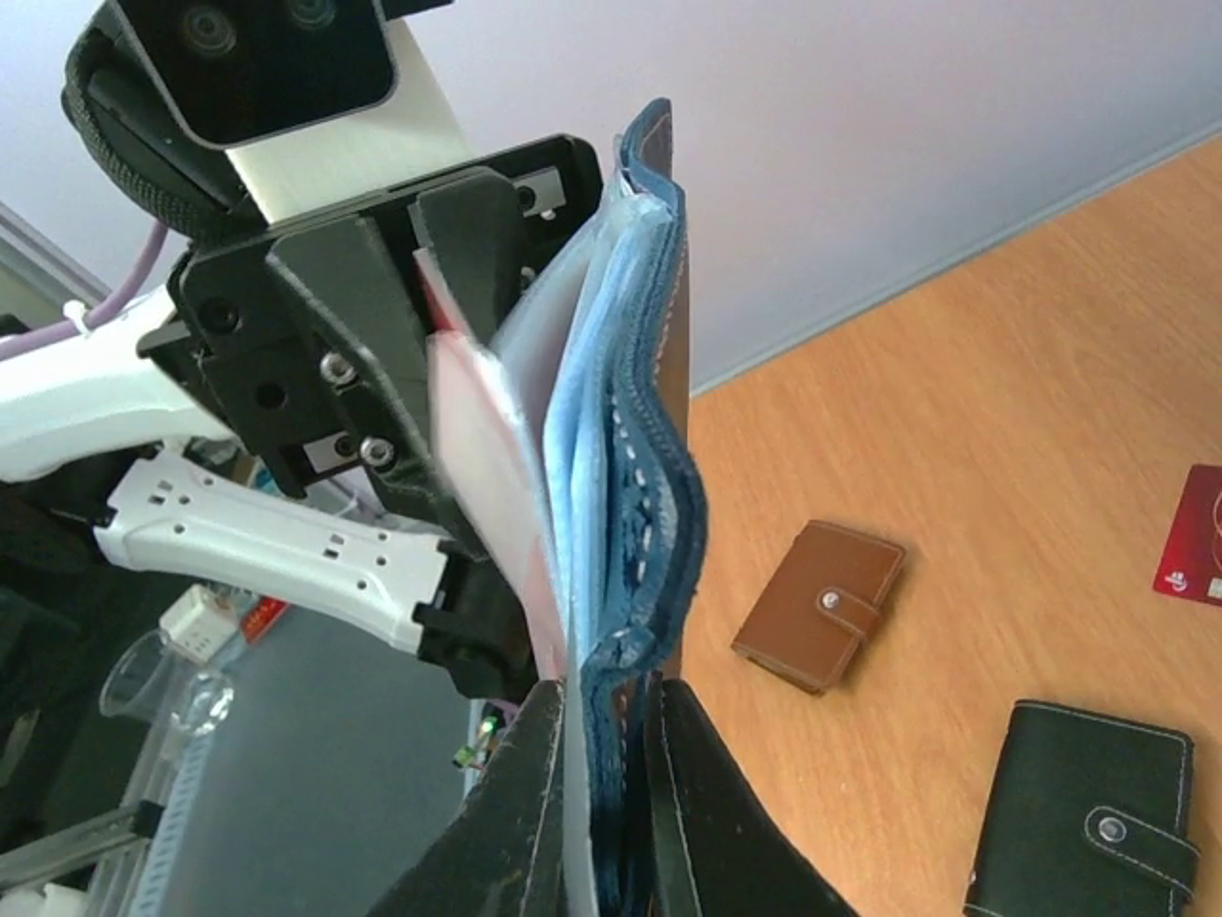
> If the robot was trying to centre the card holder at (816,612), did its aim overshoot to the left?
yes
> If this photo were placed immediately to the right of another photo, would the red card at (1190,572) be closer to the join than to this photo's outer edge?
no
